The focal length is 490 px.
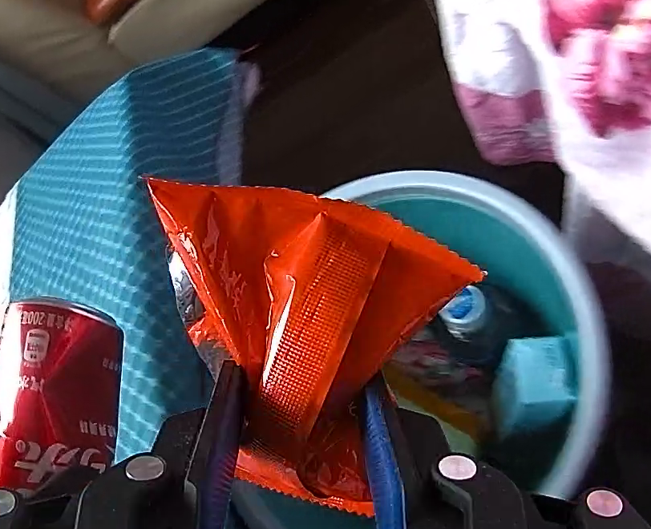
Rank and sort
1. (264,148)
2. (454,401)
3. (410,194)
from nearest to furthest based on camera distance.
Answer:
1. (410,194)
2. (454,401)
3. (264,148)

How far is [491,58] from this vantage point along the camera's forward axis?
0.36 metres

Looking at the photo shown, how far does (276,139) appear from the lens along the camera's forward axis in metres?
1.06

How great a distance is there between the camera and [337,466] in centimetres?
11.0

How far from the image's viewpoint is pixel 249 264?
11.9 centimetres

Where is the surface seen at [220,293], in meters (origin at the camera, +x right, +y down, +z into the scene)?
(-0.025, 0.007, 0.115)

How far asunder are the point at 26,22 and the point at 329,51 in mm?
703

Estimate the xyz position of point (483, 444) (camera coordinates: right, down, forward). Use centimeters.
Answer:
(14.4, 16.2, 40.8)

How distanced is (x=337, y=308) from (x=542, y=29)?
19.6 cm

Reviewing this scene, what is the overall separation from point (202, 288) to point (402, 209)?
0.21 m

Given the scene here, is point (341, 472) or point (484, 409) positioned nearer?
point (341, 472)

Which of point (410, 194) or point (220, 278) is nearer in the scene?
point (220, 278)

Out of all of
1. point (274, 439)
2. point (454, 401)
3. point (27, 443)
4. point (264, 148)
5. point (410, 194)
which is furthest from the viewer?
point (264, 148)

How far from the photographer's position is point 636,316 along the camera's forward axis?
0.37 m

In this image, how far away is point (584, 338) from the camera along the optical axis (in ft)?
0.68

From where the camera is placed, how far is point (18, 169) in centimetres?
105.7

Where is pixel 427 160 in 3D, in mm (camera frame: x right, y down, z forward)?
(185, -186, 863)

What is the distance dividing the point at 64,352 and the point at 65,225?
254 millimetres

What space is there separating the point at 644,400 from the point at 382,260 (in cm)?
50.5

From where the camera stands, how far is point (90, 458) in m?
0.17

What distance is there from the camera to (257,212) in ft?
0.40

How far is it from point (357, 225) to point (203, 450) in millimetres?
59

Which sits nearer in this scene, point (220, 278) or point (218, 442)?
point (218, 442)
